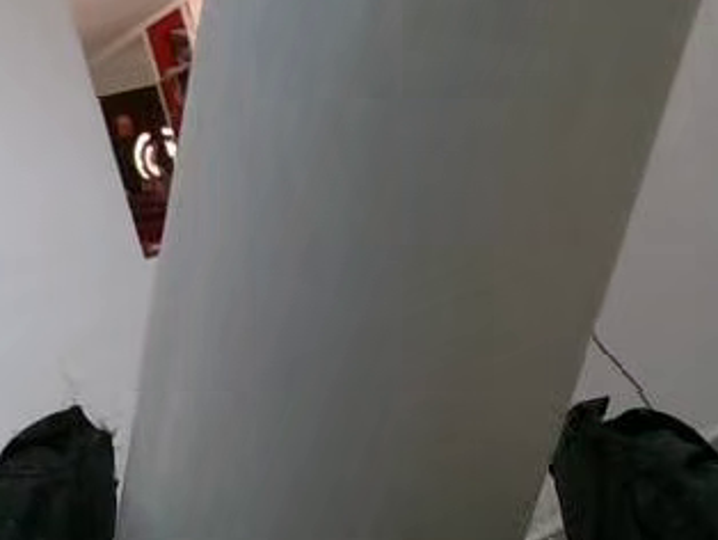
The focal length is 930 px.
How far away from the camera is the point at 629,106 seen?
0.226 ft

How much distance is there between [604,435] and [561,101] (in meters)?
0.038

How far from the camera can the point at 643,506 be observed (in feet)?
0.261

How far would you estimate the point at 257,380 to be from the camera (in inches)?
2.73

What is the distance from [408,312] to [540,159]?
0.014 metres

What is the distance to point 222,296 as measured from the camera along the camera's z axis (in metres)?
0.071

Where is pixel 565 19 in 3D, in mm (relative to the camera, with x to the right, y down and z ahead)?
(13, -16, 64)

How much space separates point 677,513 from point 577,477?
0.016 metres

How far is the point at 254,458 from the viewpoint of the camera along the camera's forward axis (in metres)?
0.070

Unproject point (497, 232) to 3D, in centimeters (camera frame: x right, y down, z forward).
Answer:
(1.0, -0.3, 6.7)

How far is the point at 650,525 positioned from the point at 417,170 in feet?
0.122

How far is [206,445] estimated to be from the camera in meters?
0.072

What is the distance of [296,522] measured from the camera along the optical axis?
2.75 inches

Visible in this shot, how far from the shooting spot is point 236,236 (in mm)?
69

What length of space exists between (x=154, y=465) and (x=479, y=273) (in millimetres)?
31

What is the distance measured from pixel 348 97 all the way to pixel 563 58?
0.57 inches

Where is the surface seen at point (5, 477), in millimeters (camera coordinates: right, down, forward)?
(-31, 18, 78)

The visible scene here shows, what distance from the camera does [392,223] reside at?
0.215ft
